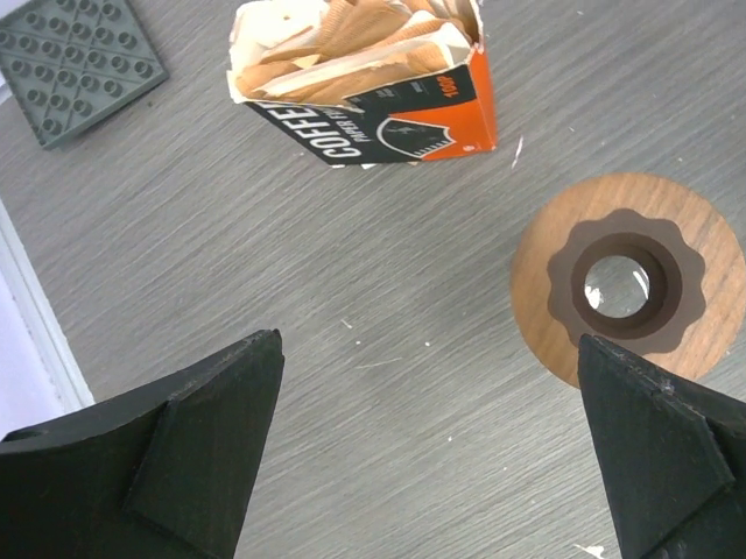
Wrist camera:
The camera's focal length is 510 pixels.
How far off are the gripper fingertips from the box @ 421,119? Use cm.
20.2 cm

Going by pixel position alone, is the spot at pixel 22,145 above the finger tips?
yes

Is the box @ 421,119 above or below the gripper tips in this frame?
above

